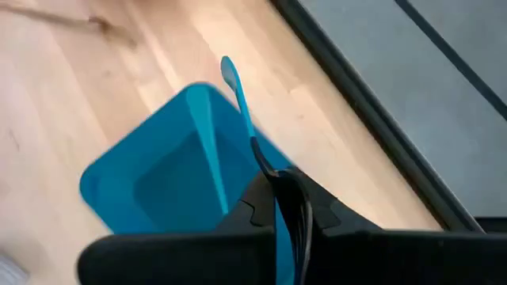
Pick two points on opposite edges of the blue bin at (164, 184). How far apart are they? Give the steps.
Real span ≈ 16.1 cm
Edges: (111, 229), (243, 122)
Span in pixels = √((243 − 111)² + (229 − 122)²) = 170 px
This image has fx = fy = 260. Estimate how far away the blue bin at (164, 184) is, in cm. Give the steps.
Depth = focal length × real span / span in pixels = 260 × 16.1 / 170 = 24.6 cm
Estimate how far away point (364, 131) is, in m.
0.286
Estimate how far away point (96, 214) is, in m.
0.235
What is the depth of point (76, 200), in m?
0.237
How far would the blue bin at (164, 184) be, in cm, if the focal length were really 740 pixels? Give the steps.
Depth = focal length × real span / span in pixels = 740 × 16.1 / 170 = 70.1 cm
